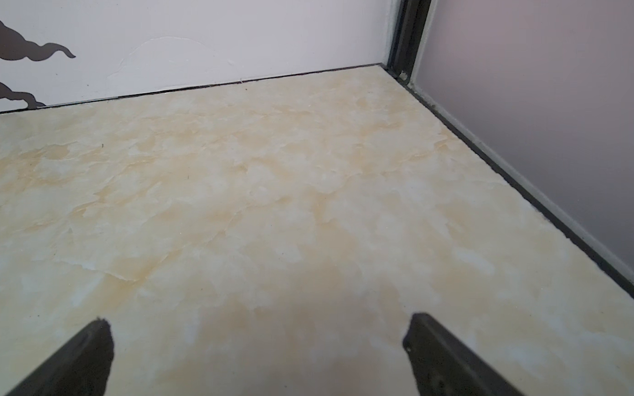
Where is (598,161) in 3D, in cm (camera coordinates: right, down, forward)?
(23.2, -3.2, 30.7)

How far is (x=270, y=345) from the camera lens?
194 millimetres

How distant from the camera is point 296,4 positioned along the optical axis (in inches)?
16.36

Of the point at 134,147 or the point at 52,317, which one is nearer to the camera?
the point at 52,317

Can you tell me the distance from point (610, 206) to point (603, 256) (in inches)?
1.57

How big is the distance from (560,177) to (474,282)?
6.75 inches

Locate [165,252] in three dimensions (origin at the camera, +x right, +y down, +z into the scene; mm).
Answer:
(-118, 40, 226)

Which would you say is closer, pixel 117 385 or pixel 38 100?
pixel 117 385

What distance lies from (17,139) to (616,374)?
1.761ft

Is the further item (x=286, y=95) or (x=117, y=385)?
(x=286, y=95)

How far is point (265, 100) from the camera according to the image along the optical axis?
38.4cm

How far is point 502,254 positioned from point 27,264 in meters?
0.357

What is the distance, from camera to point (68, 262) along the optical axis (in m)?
0.210

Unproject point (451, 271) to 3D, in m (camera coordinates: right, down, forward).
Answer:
(0.090, 0.046, 0.243)

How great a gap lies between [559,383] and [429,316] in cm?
15.4

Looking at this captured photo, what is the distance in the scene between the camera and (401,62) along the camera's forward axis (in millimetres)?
494

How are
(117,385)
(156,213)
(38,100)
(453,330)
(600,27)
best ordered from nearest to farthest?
1. (117,385)
2. (453,330)
3. (156,213)
4. (600,27)
5. (38,100)

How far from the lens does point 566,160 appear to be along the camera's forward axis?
1.083ft

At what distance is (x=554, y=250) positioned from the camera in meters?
0.264

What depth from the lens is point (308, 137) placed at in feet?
1.109

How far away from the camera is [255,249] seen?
237mm

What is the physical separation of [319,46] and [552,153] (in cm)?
30.5

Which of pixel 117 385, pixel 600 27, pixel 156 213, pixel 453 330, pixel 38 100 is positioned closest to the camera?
pixel 117 385
